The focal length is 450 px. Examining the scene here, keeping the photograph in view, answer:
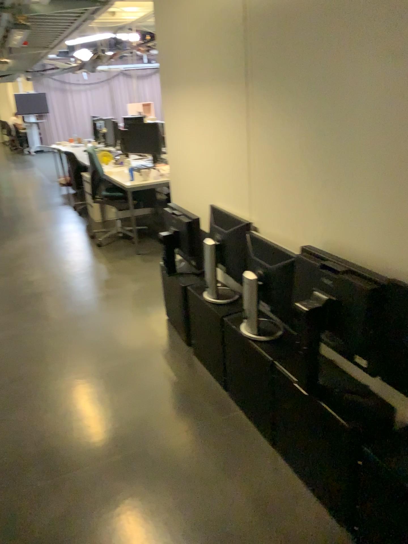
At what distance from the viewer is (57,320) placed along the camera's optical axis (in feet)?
11.1

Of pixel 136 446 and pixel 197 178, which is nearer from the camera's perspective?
pixel 136 446

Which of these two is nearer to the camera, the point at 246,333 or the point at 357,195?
the point at 357,195

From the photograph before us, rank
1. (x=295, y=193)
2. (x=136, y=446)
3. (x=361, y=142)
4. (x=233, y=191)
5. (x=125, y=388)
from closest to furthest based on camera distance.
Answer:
(x=361, y=142) < (x=295, y=193) < (x=136, y=446) < (x=233, y=191) < (x=125, y=388)

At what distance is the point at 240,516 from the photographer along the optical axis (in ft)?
5.68

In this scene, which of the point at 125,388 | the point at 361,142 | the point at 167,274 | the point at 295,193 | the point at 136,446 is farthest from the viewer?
the point at 167,274

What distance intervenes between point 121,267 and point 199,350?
1955 millimetres

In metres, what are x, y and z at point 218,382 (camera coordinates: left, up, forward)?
(-0.09, -0.64, 2.49)

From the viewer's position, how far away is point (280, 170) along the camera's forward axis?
1894mm

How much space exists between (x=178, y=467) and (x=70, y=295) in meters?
2.19

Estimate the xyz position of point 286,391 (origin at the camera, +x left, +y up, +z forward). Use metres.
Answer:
(-0.34, -0.50, 1.81)

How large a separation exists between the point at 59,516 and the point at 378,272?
1.52 m

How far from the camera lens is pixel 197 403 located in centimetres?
238

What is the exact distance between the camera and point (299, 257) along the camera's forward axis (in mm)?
1743

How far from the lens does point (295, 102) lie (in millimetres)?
1707

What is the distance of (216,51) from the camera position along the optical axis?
2.17 metres

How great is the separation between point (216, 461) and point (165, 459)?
23 centimetres

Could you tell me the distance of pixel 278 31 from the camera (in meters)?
1.71

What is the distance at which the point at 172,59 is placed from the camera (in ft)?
8.63

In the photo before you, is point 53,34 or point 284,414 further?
point 53,34

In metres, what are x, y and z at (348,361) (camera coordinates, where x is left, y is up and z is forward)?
(-0.53, -0.34, 1.63)

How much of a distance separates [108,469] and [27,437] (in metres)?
0.50

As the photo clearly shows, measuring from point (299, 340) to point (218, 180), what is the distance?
110cm
